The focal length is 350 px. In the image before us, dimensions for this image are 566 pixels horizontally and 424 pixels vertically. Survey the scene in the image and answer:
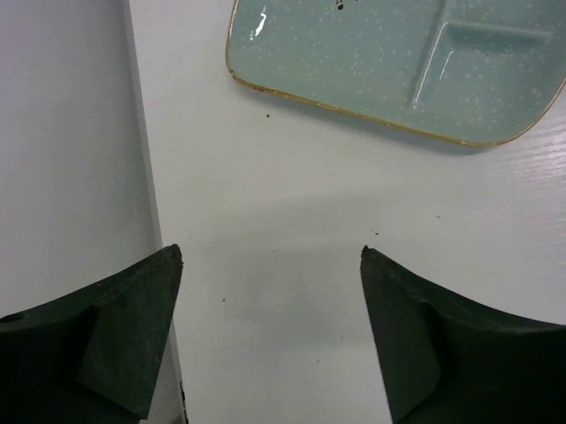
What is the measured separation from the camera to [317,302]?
27.4 centimetres

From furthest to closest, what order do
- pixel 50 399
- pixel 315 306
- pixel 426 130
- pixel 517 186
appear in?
pixel 315 306 > pixel 426 130 > pixel 517 186 > pixel 50 399

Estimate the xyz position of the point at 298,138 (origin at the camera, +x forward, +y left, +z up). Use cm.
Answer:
(27.2, -0.9, 5.8)

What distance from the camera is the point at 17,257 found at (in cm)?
31.1

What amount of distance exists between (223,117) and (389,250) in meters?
0.177

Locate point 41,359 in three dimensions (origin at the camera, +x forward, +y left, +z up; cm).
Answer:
(6.5, 4.6, -2.8)

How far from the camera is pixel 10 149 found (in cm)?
31.7

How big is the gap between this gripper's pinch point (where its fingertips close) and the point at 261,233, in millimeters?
144

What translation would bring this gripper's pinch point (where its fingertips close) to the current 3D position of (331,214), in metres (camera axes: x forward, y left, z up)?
(0.115, -0.041, 0.017)

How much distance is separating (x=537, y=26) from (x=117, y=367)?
26.7 cm

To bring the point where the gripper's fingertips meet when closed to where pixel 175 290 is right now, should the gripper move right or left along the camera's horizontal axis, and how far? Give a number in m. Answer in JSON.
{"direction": "left", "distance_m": 0.040}

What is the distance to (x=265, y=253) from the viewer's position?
29.1cm

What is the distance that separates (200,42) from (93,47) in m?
0.172

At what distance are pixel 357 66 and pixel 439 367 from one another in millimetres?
222

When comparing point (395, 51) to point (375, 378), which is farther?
point (375, 378)

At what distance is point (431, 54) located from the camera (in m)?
0.226

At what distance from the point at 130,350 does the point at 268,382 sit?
0.226 meters

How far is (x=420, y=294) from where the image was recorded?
91 millimetres

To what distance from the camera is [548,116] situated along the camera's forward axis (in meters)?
0.201

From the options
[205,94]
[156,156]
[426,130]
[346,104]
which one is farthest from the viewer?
[156,156]

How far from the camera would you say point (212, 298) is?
1.049 ft

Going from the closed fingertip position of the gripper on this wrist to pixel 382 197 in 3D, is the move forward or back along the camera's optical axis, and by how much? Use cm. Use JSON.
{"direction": "forward", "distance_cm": 9.7}

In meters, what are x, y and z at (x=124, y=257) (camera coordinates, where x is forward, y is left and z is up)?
(0.397, 0.187, -0.052)

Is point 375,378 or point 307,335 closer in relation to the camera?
point 375,378

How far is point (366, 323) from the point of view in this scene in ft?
0.844

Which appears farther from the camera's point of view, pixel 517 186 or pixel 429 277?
pixel 429 277

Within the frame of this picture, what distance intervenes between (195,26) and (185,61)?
0.103 feet
